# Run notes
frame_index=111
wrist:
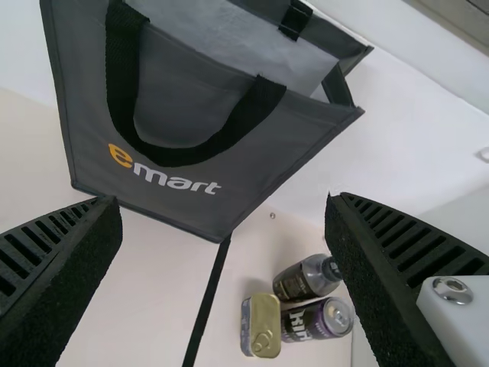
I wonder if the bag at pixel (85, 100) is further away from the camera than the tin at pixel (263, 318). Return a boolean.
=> false
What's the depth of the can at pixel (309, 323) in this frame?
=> 0.461 m
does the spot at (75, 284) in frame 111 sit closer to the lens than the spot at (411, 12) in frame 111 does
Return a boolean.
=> true
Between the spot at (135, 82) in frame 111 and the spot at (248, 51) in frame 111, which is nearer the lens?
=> the spot at (135, 82) in frame 111
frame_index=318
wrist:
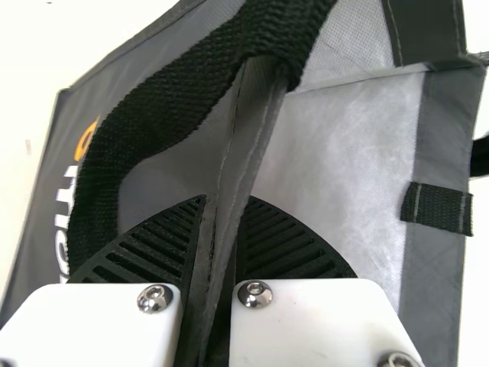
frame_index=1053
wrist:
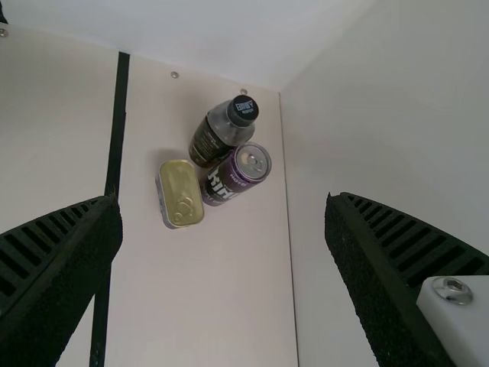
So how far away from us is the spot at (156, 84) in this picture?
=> 0.529 m
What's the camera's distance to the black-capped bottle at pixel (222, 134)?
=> 0.415 m
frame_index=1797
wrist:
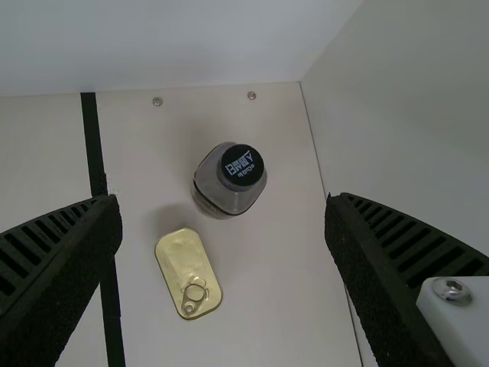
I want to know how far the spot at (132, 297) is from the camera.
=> 0.363 m
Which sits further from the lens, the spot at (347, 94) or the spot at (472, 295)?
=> the spot at (347, 94)
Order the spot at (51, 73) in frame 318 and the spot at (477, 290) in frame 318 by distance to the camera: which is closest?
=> the spot at (477, 290) in frame 318
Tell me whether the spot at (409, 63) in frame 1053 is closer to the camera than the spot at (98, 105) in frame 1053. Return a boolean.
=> true
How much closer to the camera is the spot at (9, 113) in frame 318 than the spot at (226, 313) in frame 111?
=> 0.114 m
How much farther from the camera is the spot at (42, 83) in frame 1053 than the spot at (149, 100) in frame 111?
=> 0.171 m
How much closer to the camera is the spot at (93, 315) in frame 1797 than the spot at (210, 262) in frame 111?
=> 0.213 m
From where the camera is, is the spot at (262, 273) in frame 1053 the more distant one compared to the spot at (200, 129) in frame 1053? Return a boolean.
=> true
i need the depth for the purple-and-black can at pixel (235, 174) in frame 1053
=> 0.386 m
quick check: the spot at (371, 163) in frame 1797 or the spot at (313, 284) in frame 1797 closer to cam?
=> the spot at (371, 163) in frame 1797
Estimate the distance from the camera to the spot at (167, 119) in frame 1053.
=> 0.519 m
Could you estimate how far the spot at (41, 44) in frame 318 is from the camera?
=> 0.457 m
